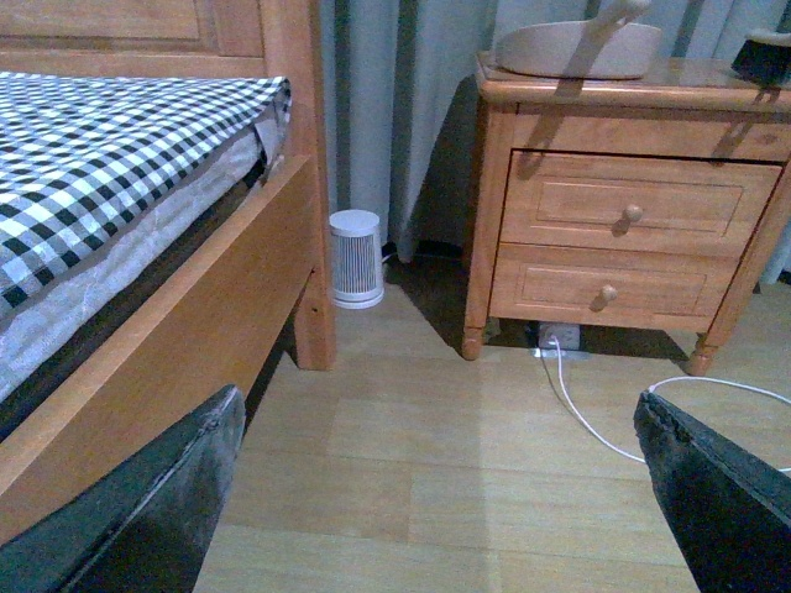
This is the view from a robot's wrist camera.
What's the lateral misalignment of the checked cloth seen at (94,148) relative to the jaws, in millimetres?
217 millimetres left, roughly.
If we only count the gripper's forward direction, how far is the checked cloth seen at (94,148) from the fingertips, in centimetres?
About 27.1 centimetres, forward only.
